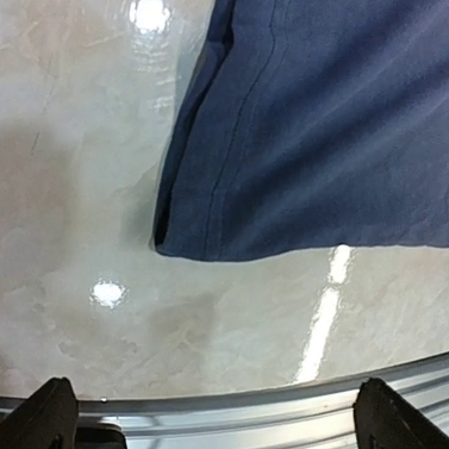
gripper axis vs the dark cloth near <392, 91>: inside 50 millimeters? no
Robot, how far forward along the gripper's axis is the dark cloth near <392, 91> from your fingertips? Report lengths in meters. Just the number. 0.122
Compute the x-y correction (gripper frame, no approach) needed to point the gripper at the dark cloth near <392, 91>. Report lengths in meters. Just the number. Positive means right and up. 0.086, 0.057
